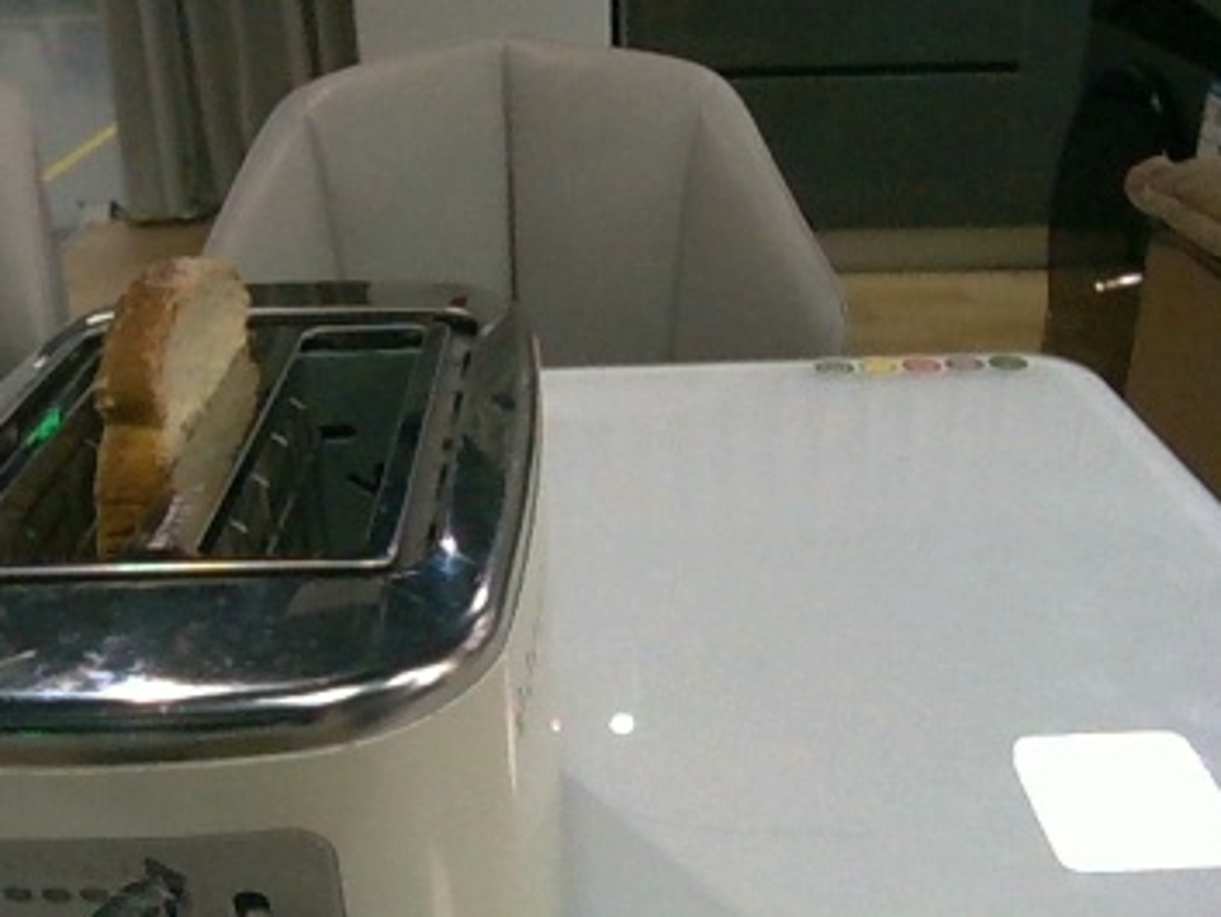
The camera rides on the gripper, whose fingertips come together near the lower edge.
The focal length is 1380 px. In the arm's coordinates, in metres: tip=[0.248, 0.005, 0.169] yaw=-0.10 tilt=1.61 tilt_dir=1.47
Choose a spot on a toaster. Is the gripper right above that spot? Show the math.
Toaster: at (216, 877)
Spot straight below the gripper: below the picture
Offset right in the picture ≈ -0.079 m
Offset up in the picture ≈ 0.123 m
Picture right, in the arm's axes = (cos(yaw), sin(yaw)) = (cos(-0.10), sin(-0.10)) = (0.995, -0.100)
Picture up, in the arm's axes = (-sin(yaw), cos(yaw)) = (0.100, 0.995)
Move = offset right × picture right + offset up × picture up = -0.079 × (0.995, -0.100) + 0.123 × (0.100, 0.995) = (-0.066, 0.130) m
New position = tip + move = (0.248, 0.005) + (-0.066, 0.130) = (0.182, 0.135) m
Length of the move = √((-0.066)² + 0.130²) = 0.146 m
Lined up (within 0.02 m)? 0.146 ≥ 0.02, so no
